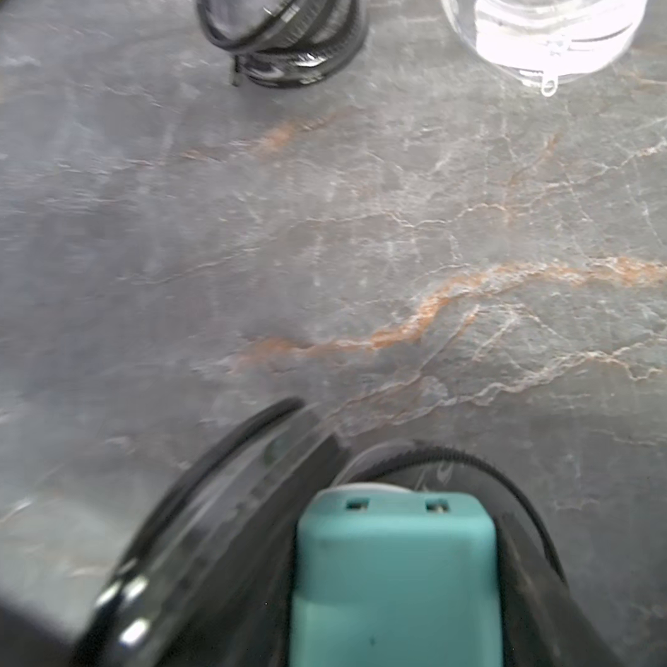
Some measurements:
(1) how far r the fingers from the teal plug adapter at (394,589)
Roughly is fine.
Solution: 2 centimeters
